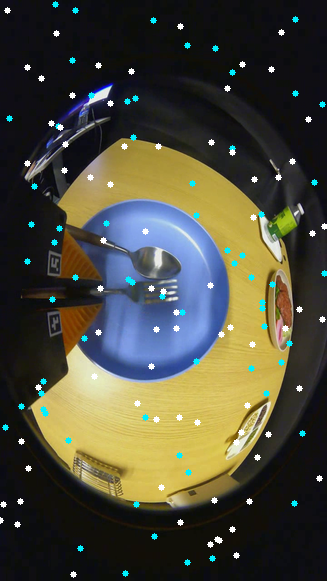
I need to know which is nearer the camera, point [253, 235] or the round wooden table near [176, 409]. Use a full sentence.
Measured from the camera, the closer of point [253, 235] and the round wooden table near [176, 409] is the round wooden table near [176, 409].
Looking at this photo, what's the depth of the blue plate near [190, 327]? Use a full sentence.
From where the picture was taken, the blue plate near [190, 327] is about 17.3 cm away.
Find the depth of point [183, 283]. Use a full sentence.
From where the picture was taken, point [183, 283] is about 18.3 cm away.
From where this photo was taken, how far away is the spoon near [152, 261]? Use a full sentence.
The spoon near [152, 261] lies at roughly 17.2 cm from the camera.
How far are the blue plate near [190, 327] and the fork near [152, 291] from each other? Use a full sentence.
The direct distance between the blue plate near [190, 327] and the fork near [152, 291] works out to 6.9 cm.
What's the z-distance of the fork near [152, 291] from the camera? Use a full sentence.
In this image, the depth of the fork near [152, 291] is roughly 17.0 cm.
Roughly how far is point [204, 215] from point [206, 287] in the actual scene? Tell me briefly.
Straight-line distance, point [204, 215] to point [206, 287]: 14.3 cm.
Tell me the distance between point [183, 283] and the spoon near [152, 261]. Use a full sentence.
The real-world distance between point [183, 283] and the spoon near [152, 261] is approximately 5.2 cm.
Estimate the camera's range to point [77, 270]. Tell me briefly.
Looking through the camera, point [77, 270] is about 9.4 cm away.
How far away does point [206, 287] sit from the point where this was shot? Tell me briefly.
Point [206, 287] is at a depth of 18.7 cm.
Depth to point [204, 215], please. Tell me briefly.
The depth of point [204, 215] is 23.2 cm.
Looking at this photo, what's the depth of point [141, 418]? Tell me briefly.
Point [141, 418] appears at a camera distance of 14.1 cm.
